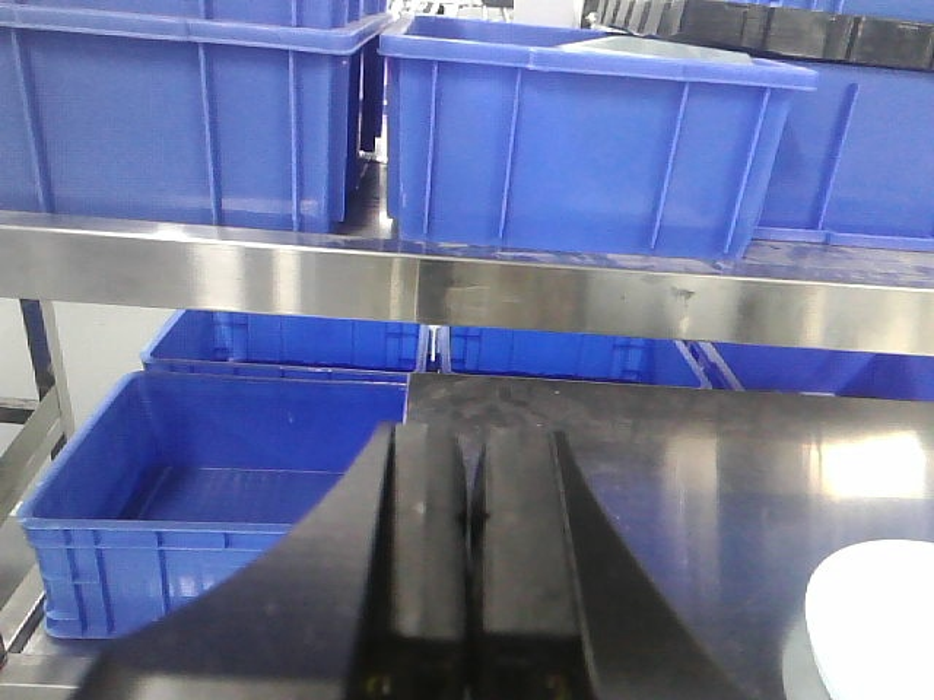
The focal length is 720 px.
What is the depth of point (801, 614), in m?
0.392
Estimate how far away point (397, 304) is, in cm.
57.8
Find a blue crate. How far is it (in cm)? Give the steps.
Position in the image: (601, 152)
Edges: (390, 125), (773, 155)
Apparent span = √((773 − 390)² + (155 − 125)²) = 384 px
Actual span ≈ 31.8 cm
Depth = focal length × actual span ÷ apparent span = 720 × 31.8 ÷ 384 = 59.6 cm
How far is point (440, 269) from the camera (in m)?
0.565
